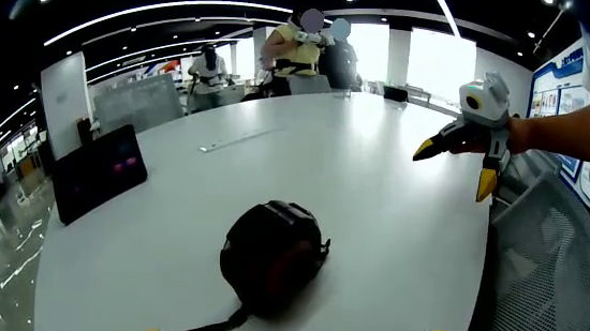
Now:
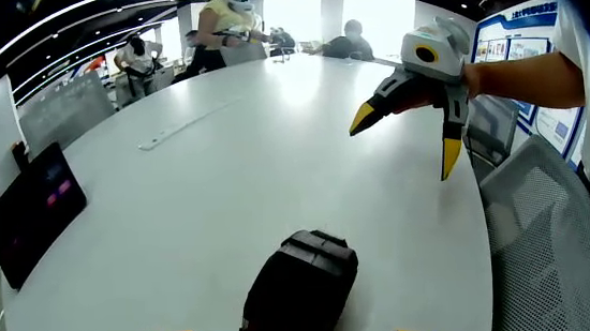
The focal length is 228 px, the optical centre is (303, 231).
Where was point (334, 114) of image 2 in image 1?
[371, 148]
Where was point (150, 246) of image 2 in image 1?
[191, 215]
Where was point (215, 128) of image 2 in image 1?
[266, 144]
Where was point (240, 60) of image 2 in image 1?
[305, 91]
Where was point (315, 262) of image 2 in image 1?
[279, 213]
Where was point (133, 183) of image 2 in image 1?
[190, 172]
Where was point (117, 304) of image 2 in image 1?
[151, 246]
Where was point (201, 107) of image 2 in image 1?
[260, 126]
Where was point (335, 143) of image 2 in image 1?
[361, 170]
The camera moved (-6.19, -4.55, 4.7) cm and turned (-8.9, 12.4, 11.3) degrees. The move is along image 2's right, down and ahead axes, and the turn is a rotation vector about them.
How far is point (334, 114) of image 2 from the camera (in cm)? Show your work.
Same point in image 1: (371, 148)
Lens distortion: too large to triangulate
Depth ≈ 45.9 cm
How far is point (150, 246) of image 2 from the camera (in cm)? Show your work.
Same point in image 1: (191, 215)
Lens distortion: too large to triangulate
Depth ≈ 21.0 cm
